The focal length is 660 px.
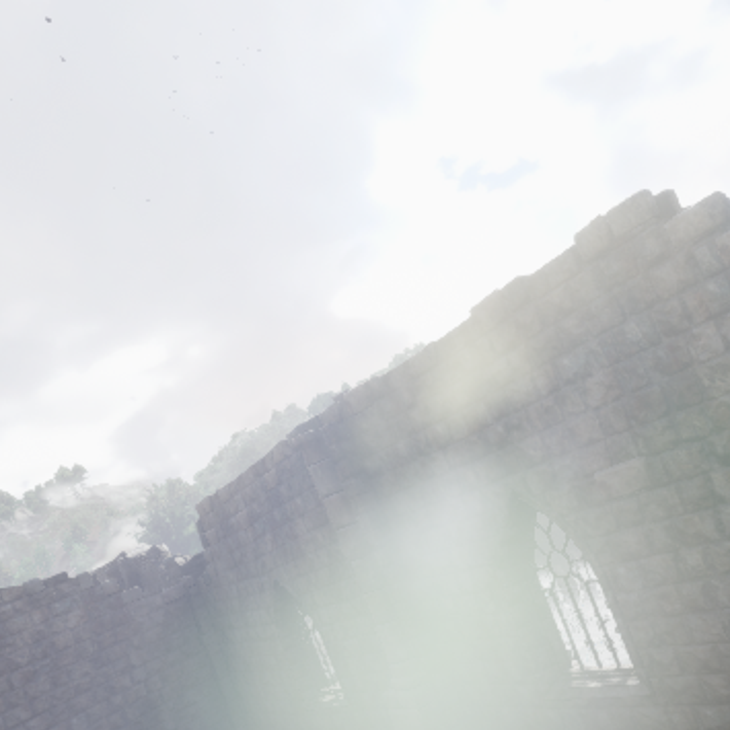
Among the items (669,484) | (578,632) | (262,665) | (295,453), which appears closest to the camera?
(669,484)

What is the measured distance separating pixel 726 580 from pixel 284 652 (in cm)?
1205

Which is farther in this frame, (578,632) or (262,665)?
(578,632)

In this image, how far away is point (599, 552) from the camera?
28.2ft

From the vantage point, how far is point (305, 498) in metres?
14.3

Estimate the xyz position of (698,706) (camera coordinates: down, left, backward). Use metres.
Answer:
(4.52, -4.40, -7.73)

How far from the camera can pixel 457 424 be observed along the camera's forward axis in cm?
1048

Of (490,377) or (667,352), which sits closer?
(667,352)

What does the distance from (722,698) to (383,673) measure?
7563 mm

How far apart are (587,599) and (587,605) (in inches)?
23.9

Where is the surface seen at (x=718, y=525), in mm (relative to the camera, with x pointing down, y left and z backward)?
(1938, -4276, -7280)

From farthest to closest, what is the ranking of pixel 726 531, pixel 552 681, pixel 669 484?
pixel 552 681, pixel 669 484, pixel 726 531

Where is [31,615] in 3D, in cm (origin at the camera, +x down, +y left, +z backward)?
(669, 861, -1796)

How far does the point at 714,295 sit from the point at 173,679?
1803 centimetres

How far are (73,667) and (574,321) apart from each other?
1648 cm

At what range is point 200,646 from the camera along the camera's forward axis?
19.6 metres

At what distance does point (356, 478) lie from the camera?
1238 cm

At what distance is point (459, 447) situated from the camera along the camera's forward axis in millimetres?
10522

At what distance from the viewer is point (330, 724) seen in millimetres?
15420

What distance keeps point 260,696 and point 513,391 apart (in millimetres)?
13252

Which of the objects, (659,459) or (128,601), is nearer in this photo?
(659,459)

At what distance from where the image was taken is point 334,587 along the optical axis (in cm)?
1414

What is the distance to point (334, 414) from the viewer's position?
1278cm
